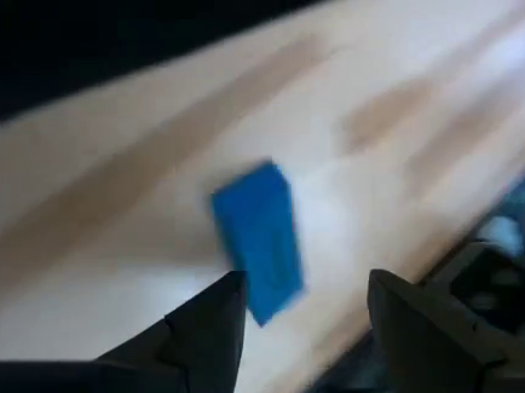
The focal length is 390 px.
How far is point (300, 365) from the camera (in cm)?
16.6
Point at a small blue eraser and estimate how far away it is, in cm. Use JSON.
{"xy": [258, 240], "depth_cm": 10.9}
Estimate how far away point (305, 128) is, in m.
0.108
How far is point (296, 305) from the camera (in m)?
0.144
